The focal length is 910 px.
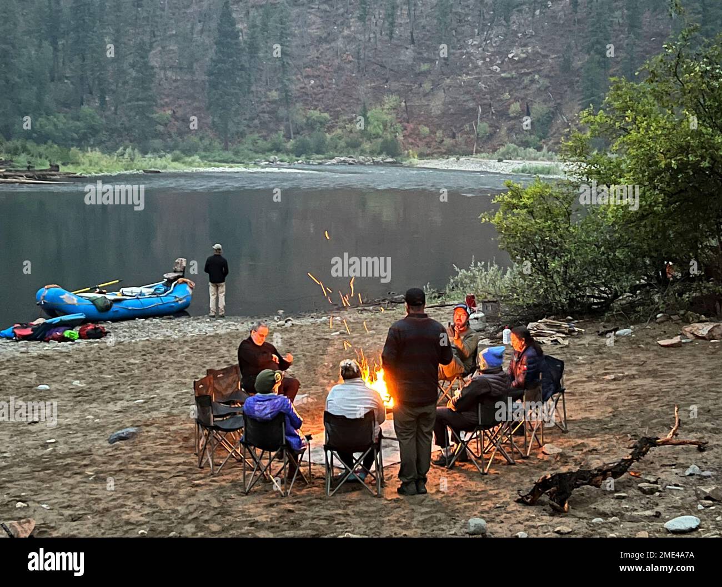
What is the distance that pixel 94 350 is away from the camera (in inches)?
594

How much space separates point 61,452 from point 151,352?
598 centimetres

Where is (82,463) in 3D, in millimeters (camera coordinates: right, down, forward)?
(-2520, 1542, 8219)

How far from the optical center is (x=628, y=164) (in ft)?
40.7

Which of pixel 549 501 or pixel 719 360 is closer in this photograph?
pixel 549 501

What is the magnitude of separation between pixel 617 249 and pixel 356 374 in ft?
25.2

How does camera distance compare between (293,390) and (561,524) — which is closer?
(561,524)

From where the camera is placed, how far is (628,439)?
26.2 ft

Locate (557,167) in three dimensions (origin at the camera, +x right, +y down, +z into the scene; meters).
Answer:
(14.94, -9.57, 68.94)

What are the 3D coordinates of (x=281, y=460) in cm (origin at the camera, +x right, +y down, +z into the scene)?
(-68, 143, 781)

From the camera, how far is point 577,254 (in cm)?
1370

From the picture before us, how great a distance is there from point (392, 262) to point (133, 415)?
21325 millimetres

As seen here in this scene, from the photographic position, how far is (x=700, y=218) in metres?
12.1

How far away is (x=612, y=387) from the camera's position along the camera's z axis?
10.1 metres

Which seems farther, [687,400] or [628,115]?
[628,115]

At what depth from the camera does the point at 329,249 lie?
34500mm

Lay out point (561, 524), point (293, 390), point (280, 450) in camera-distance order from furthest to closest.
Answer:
1. point (293, 390)
2. point (280, 450)
3. point (561, 524)

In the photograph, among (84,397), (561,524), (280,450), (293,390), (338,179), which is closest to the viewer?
(561,524)

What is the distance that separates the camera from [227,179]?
66938 mm

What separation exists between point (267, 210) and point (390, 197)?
977 centimetres

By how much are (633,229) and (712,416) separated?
4762 mm

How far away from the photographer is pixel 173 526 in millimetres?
6512
